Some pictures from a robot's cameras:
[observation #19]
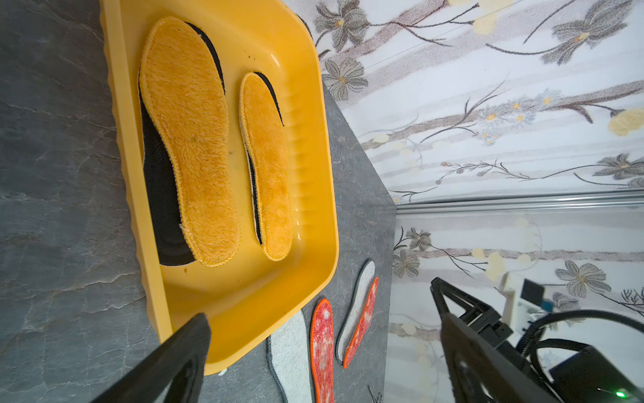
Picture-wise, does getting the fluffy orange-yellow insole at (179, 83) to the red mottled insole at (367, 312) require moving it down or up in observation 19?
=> down
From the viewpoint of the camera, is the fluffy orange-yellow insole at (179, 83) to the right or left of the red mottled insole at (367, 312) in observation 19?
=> left
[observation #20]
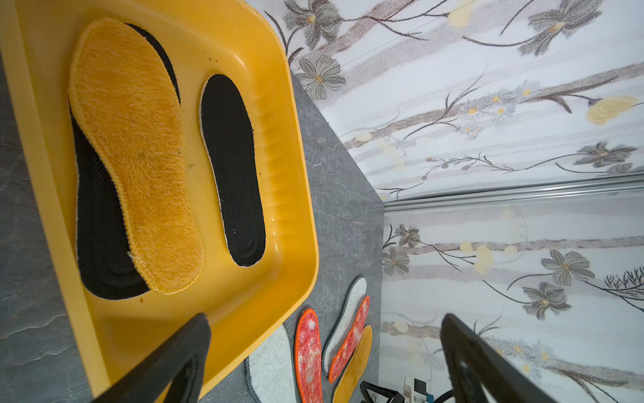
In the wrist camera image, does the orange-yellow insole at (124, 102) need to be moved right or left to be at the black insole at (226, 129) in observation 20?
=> right
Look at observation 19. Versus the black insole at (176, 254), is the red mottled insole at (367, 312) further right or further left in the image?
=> right
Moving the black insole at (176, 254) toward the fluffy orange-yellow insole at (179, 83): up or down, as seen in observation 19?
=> up
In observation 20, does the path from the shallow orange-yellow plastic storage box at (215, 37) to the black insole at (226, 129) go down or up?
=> down
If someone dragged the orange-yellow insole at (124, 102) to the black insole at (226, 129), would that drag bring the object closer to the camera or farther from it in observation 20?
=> farther
